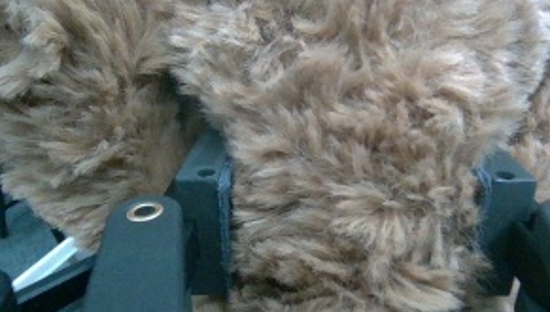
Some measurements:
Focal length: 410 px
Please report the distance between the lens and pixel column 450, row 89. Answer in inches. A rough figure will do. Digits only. 3
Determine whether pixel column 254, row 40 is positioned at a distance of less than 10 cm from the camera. yes
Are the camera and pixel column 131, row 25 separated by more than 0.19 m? no
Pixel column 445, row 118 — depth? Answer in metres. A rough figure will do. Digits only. 0.07
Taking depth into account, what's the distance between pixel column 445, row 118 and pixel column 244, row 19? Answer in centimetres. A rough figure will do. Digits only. 4
